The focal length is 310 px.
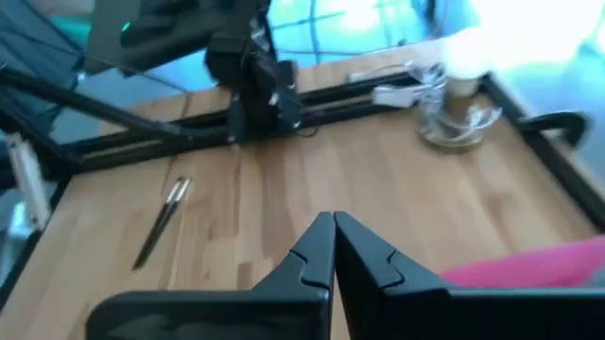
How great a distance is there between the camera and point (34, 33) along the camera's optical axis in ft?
7.52

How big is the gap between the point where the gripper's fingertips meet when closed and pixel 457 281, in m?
0.21

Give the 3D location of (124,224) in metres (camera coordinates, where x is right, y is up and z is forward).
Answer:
(-0.273, -0.081, 0.449)

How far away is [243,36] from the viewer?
415 millimetres

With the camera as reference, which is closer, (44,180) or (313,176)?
(313,176)

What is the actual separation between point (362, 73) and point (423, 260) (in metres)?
0.36

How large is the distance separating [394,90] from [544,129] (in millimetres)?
205

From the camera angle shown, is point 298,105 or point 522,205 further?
point 298,105

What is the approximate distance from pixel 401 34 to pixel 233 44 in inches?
84.52

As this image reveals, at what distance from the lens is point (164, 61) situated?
2.276 feet

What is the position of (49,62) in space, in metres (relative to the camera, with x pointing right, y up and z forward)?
(-2.011, 0.829, 2.346)

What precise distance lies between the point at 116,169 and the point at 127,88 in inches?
10.24

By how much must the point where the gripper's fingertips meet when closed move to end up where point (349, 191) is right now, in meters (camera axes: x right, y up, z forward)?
(0.045, -0.011, 0.310)

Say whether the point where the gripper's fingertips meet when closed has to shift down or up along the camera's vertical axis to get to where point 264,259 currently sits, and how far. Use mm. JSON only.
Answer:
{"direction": "down", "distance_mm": 92}

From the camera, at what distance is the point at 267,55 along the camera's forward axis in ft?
1.47

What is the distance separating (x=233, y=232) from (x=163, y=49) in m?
0.49

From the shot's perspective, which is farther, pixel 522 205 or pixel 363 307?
pixel 522 205

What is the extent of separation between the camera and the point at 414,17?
93.01 inches

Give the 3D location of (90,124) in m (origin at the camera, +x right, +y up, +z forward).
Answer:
(-0.444, 0.092, 0.615)

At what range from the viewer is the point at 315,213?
1.330ft

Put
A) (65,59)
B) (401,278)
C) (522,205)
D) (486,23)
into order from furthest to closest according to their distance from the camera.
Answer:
1. (65,59)
2. (486,23)
3. (522,205)
4. (401,278)

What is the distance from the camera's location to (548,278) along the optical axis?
0.930 feet

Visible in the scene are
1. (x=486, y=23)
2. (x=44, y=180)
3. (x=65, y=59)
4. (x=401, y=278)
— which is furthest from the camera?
(x=65, y=59)

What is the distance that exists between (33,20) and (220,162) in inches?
113.81

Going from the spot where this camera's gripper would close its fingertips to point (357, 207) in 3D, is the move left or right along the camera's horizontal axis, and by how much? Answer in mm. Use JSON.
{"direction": "right", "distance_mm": 54}

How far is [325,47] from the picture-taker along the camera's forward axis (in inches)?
90.51

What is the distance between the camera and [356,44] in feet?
7.39
